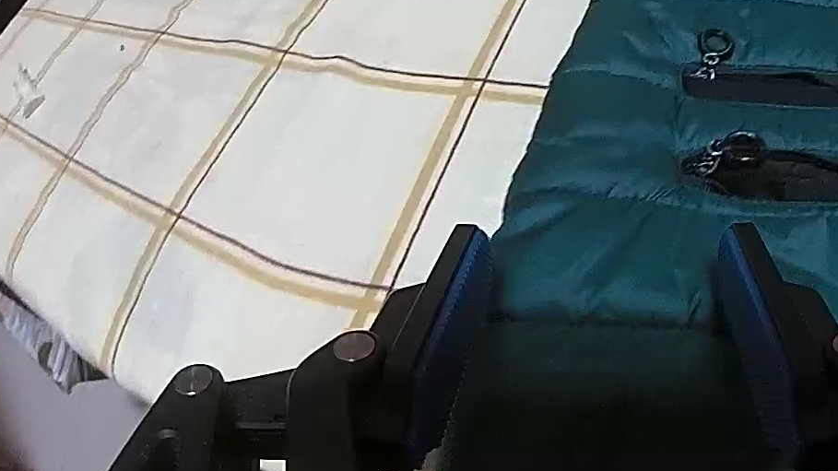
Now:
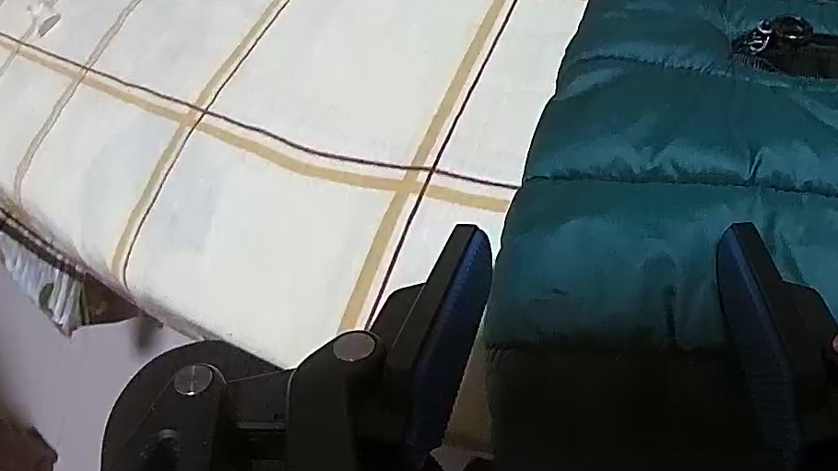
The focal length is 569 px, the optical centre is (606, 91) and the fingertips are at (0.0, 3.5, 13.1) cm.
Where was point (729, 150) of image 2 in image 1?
[668, 291]
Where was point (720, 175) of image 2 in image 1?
[658, 318]
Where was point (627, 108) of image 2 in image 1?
[569, 245]
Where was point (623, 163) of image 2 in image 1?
[561, 307]
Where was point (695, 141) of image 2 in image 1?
[635, 281]
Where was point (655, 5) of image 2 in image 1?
[604, 127]
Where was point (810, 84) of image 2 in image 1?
[761, 209]
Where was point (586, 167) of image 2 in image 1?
[526, 309]
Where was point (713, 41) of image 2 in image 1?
[661, 165]
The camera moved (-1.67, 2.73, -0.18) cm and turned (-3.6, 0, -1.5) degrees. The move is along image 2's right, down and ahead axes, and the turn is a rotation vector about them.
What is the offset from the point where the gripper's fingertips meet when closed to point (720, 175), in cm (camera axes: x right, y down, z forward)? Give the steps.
Same point in image 1: (658, 318)
Lens distortion: too large to triangulate
Depth ≈ 13.8 cm
Right of the camera = (x - centre x) × depth / focal length = (720 - 606) × 13.8 / 569 = 2.8 cm
Down from the camera = (y - centre y) × depth / focal length = (175 - 91) × 13.8 / 569 = 2.0 cm
Offset = (right, down, depth) - fingertips = (2.8, 2.0, 13.8) - (0.0, 3.5, 13.1) = (2.8, -1.5, 0.7) cm
If I closed now, would that point be between the fingertips? maybe
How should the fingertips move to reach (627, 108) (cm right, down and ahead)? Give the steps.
Same point in image 1: (569, 245)
Lens distortion: small
Without the rotation = (569, 245) rotated by (3.6, 0, 1.5) degrees = (566, 206)
Disparity in y = 206 - 108 = 98 px
Pixels from centre = 206 - 91 = 115 px
Depth = (focal length × move down - pixels from centre × move ahead) / disparity = (569 × 2.73 - 115 × (-0.18)) / 98 = (1553.37 - (-20.7)) / 98 = 1574.07 / 98 = 16.1 cm
Right of the camera = (x - centre x) × depth / focal length = (627 - 606) × 16.1 / 569 = 0.6 cm
Down from the camera = (y - centre y) × depth / focal length = (108 - 91) × 16.1 / 569 = 0.5 cm
Offset = (right, down, depth) - fingertips = (0.6, 0.5, 16.1) - (0.0, 3.5, 13.1) = (0.6, -3.0, 3.0) cm
If I closed now, would that point be between the fingertips? no
